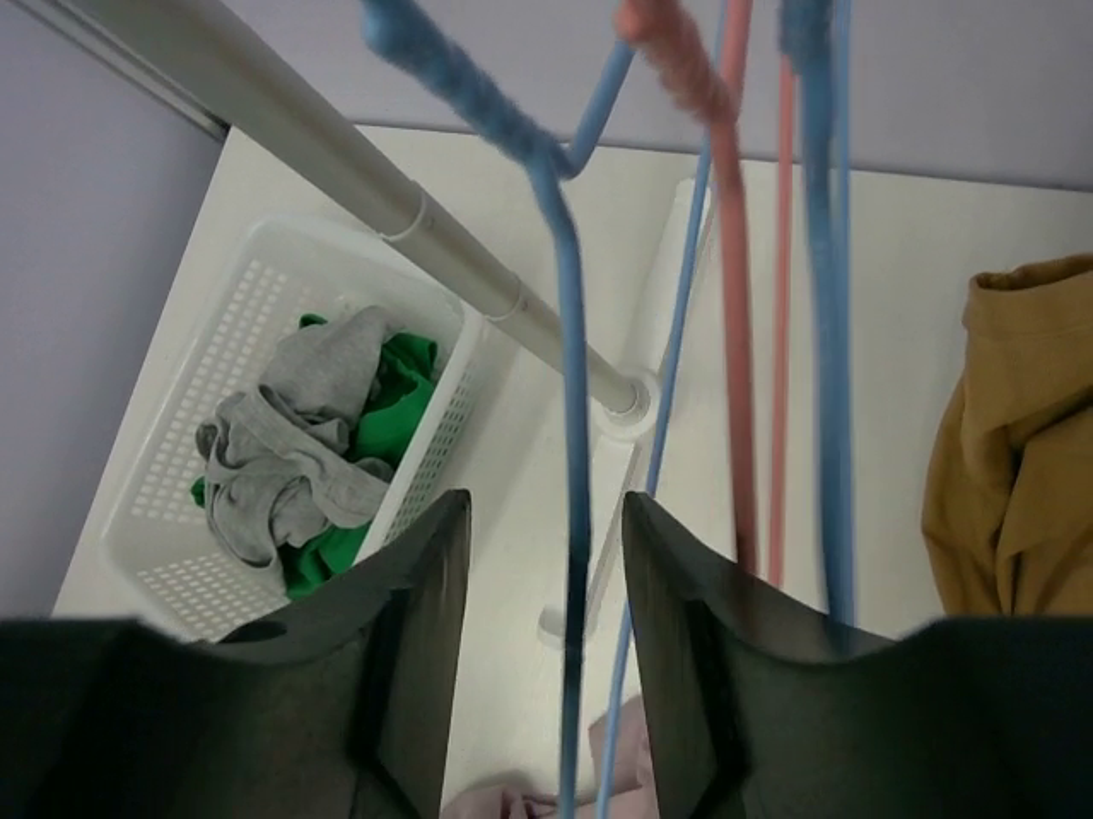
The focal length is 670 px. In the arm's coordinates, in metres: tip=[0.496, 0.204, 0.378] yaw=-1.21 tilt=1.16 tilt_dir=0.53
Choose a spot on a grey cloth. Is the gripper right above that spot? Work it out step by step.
Grey cloth: pixel (275, 442)
Where the gripper would land: (736, 564)
Gap right in the picture ≈ -0.304 m
Gap up in the picture ≈ 0.088 m
Picture right, in the arm's axes = (cos(yaw), sin(yaw)) = (cos(-1.21), sin(-1.21)) = (0.353, -0.936)
Picture up, in the arm's axes = (-sin(yaw), cos(yaw)) = (0.936, 0.353)
Move = gap right × picture right + gap up × picture up = -0.304 × (0.353, -0.936) + 0.088 × (0.936, 0.353) = (-0.025, 0.316) m
Goal = tip + move = (0.496, 0.204) + (-0.025, 0.316) = (0.471, 0.520) m
Length of the move = √((-0.025)² + 0.316²) = 0.317 m
Lined up (within 0.02 m)? 0.317 ≥ 0.02, so no
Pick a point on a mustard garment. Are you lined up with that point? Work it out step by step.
Mustard garment: pixel (1008, 511)
Where the gripper would land: (736, 564)
Gap right in the picture ≈ 0.157 m
Gap up in the picture ≈ 0.022 m
Picture right, in the arm's axes = (cos(yaw), sin(yaw)) = (cos(-1.21), sin(-1.21)) = (0.353, -0.936)
Picture up, in the arm's axes = (-sin(yaw), cos(yaw)) = (0.936, 0.353)
Move = gap right × picture right + gap up × picture up = 0.157 × (0.353, -0.936) + 0.022 × (0.936, 0.353) = (0.076, -0.139) m
Goal = tip + move = (0.496, 0.204) + (0.076, -0.139) = (0.572, 0.065) m
Length of the move = √(0.076² + (-0.139)²) = 0.158 m
Lined up (within 0.02 m)? 0.158 ≥ 0.02, so no
